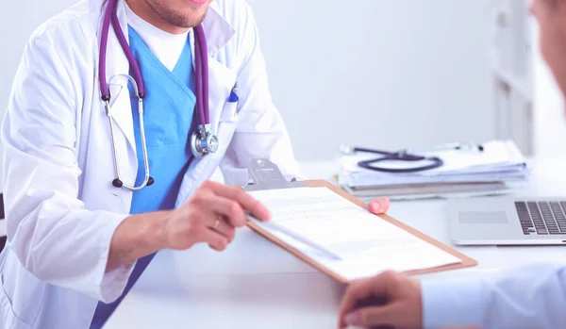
Question: Tell me: the white paper document located at <346, 233> or the stack of papers located at <440, 178>, which is nearer the camera?
Answer: the white paper document

Question: What's the end-to-end length of the clipboard located at <277, 181>?
Answer: around 0.35 m

Question: How far do you reckon the white paper document located at <346, 233> is from the clipboard located at <277, 181>?
Answer: around 0.22 m

Question: Looking at this picture, how long is the white paper document located at <346, 233>?
Answer: around 0.29 m

Question: Okay, and how long is the stack of papers located at <440, 178>?
Answer: around 0.30 m

